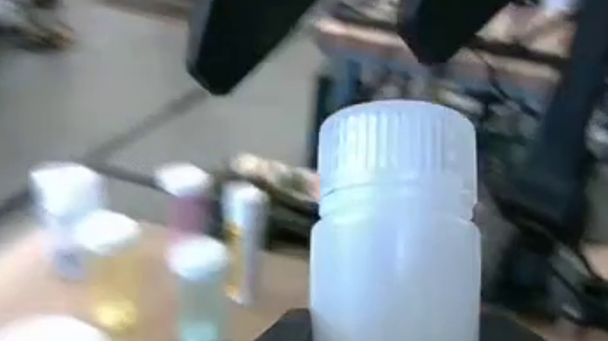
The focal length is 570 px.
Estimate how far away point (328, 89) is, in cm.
219.3
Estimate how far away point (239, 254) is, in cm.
31.8
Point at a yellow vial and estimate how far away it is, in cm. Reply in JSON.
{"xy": [107, 235], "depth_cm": 28.3}
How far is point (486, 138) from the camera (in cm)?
269.3
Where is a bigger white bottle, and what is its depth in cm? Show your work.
Pixel: (396, 235)
Edge pixels: (310, 276), (479, 276)
Span in pixels = 479 − 310 = 169 px
Actual span ≈ 3.1 cm
Distance = focal length × actual span / span in pixels = 570 × 3.1 / 169 = 10.5 cm
